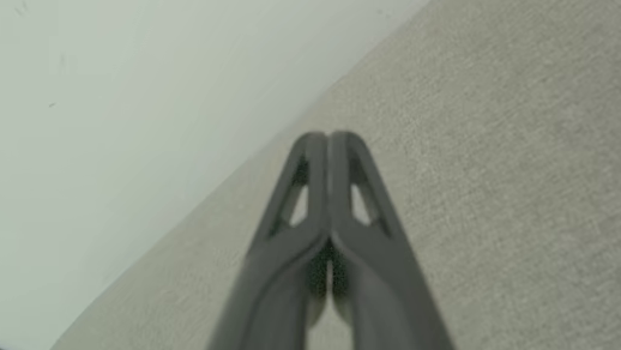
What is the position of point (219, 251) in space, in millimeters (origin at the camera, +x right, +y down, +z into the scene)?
(-68, 56, 450)

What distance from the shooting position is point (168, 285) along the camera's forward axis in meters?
0.499

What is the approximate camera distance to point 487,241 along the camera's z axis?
23.2 centimetres

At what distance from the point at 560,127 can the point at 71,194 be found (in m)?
0.760

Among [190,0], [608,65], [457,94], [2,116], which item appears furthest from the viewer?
[2,116]

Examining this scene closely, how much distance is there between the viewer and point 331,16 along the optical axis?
644 millimetres

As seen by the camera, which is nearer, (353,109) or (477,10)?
(477,10)

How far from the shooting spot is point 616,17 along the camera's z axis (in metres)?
0.241

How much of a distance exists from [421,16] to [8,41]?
1.694 feet

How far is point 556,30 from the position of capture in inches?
10.51

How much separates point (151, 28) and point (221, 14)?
0.277 feet

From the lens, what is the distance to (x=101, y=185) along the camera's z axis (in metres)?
0.833

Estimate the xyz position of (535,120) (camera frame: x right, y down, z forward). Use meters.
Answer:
(0.096, -0.024, 0.247)

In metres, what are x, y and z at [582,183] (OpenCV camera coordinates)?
(0.099, 0.003, 0.211)

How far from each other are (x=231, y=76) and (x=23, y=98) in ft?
0.888

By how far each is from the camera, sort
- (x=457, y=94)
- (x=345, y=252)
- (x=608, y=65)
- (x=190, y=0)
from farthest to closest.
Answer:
1. (x=190, y=0)
2. (x=457, y=94)
3. (x=608, y=65)
4. (x=345, y=252)

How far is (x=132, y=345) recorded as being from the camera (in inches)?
19.18

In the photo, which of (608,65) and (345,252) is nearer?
(345,252)

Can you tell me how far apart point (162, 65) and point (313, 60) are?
18.2 cm

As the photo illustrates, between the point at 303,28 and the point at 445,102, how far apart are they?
0.379 m

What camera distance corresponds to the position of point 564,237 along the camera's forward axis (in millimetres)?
206

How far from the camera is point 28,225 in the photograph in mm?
899

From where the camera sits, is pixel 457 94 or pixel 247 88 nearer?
pixel 457 94
